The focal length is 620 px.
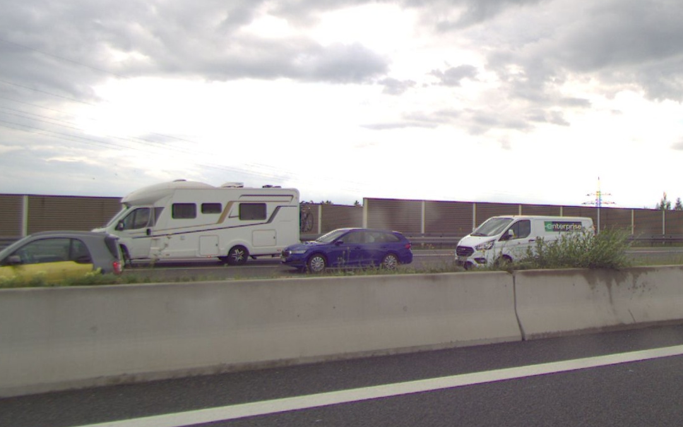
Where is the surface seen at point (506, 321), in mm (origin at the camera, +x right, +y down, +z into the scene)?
(1966, 1237, 7210)

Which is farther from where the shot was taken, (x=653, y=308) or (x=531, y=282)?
(x=653, y=308)

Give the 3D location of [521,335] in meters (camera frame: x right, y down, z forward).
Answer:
(2.14, 1.41, 7.20)

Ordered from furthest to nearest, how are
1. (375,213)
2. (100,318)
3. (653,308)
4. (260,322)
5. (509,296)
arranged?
1. (375,213)
2. (653,308)
3. (509,296)
4. (260,322)
5. (100,318)

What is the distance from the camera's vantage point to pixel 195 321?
236 inches

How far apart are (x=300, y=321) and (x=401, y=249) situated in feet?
52.2

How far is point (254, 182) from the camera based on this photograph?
2569 centimetres

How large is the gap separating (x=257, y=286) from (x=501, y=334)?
2887 millimetres

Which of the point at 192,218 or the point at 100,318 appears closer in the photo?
the point at 100,318

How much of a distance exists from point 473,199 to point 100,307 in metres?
36.2

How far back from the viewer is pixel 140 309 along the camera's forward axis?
5.87m

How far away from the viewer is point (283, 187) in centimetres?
2436

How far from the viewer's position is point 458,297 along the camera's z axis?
23.3 feet

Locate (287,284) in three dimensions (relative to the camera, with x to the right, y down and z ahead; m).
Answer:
(-0.51, 0.68, 6.37)

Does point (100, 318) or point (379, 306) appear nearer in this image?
point (100, 318)

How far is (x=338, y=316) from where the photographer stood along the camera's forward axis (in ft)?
21.5

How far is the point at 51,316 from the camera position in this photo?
562cm

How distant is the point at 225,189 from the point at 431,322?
17.6 m

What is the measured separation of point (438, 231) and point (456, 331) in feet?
96.2

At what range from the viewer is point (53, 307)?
18.6ft

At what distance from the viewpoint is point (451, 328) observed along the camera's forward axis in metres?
6.93

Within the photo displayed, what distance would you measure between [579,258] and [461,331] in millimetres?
2202

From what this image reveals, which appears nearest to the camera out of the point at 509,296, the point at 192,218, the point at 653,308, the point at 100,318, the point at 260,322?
the point at 100,318
